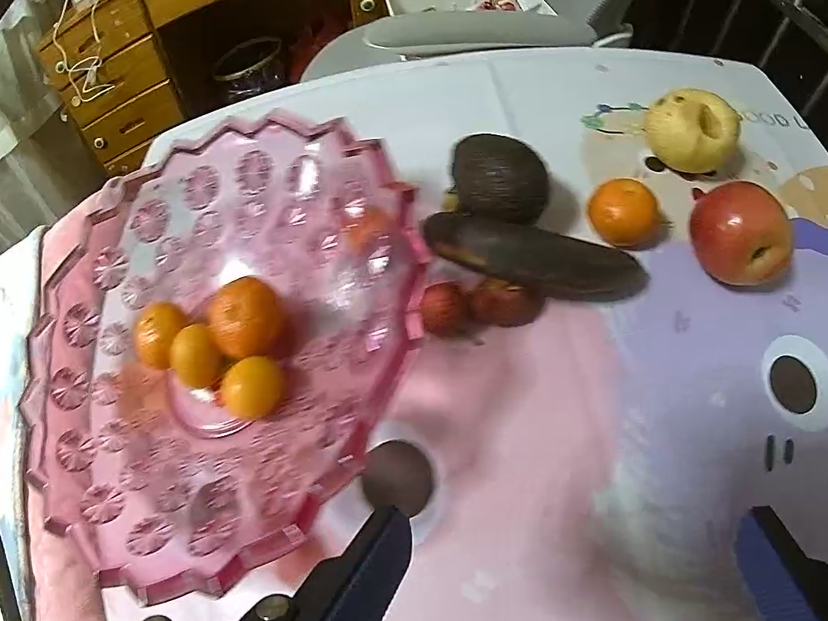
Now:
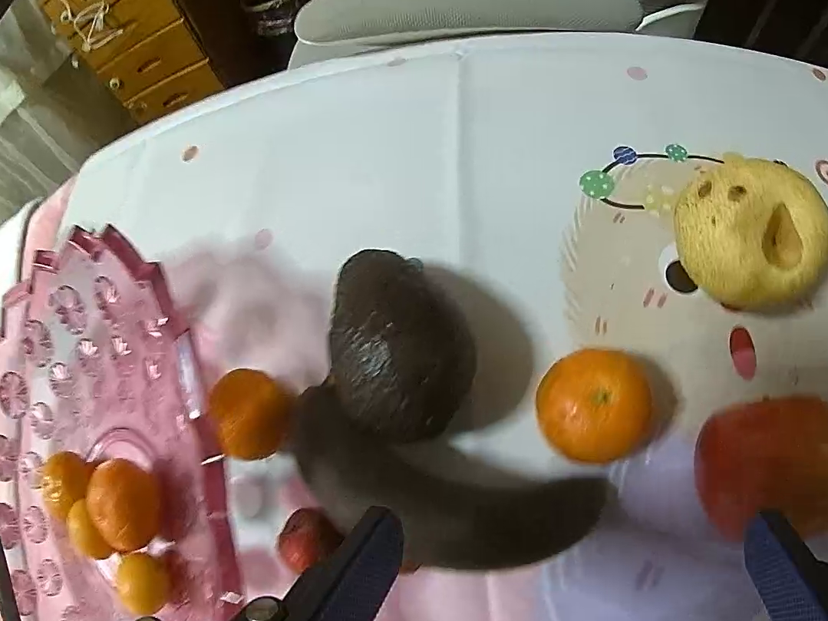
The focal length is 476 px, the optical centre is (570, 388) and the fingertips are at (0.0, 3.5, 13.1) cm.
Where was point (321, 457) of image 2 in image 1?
[464, 223]
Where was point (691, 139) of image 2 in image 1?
[643, 99]
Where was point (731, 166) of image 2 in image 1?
[673, 92]
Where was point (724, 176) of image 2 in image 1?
[670, 95]
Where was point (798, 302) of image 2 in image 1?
[729, 176]
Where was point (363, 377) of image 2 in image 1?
[486, 178]
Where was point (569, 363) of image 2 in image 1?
[606, 185]
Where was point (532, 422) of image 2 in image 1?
[585, 226]
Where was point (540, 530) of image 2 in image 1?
[606, 269]
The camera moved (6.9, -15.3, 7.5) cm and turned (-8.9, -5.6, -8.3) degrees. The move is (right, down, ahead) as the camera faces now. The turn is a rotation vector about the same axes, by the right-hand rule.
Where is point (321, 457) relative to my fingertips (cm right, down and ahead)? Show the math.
In image 1: (464, 223)
Lens distortion: too large to triangulate
Depth: about 14.9 cm
Right of the camera: about -8.7 cm
Down from the camera: about 2.4 cm
Offset = (right, down, depth) - fingertips = (-8.7, 2.4, 14.9) - (0.0, 3.5, 13.1) = (-8.7, -1.1, 1.8) cm
Would the fingertips close on that exact spot? no
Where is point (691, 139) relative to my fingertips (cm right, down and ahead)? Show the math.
In image 1: (643, 99)
Lens distortion: too large to triangulate
Depth: about 23.2 cm
Right of the camera: about 6.7 cm
Down from the camera: about -13.8 cm
Offset = (right, down, depth) - fingertips = (6.7, -13.8, 23.2) - (0.0, 3.5, 13.1) = (6.7, -17.3, 10.1) cm
Would the fingertips close on that exact spot? no
